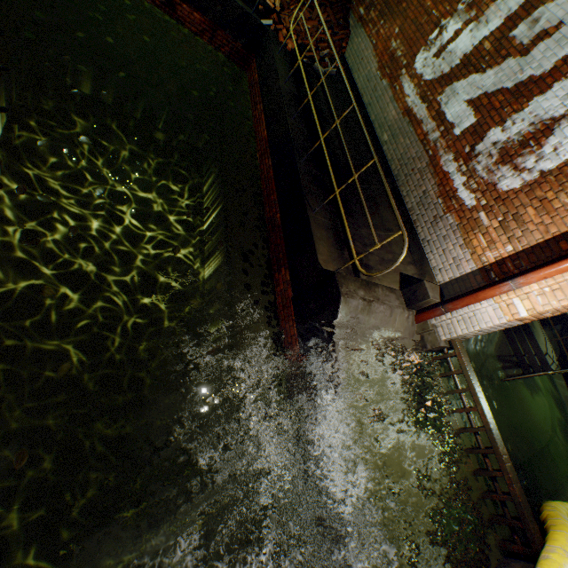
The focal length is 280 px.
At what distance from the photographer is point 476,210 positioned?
489cm

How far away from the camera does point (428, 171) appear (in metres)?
5.71

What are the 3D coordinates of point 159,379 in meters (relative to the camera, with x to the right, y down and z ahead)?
(-2.95, 2.25, 6.71)

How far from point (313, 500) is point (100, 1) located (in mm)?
10936

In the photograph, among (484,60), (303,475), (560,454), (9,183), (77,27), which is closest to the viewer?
(303,475)

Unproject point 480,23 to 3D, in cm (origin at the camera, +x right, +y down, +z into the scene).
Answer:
(373, -494, 539)

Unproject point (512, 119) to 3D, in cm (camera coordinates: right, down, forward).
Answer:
(378, -272, 469)

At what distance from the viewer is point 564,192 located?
4.03m

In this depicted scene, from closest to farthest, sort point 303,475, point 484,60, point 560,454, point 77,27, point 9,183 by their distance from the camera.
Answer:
point 303,475 < point 484,60 < point 9,183 < point 77,27 < point 560,454

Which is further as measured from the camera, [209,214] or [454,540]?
[209,214]

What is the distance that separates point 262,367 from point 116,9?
8905mm

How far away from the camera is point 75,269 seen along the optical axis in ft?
22.5

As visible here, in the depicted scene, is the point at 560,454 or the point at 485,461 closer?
the point at 485,461

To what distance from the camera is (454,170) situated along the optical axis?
17.4 feet

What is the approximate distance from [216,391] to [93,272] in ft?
14.0

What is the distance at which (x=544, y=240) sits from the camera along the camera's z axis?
411cm

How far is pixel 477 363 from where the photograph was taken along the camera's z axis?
264 inches

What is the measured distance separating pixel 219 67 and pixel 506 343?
36.3 ft

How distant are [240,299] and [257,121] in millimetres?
4516

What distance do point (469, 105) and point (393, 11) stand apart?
4104 mm

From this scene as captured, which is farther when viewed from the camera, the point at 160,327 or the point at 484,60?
the point at 160,327

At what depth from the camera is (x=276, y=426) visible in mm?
4875

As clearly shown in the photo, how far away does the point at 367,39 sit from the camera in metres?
7.77
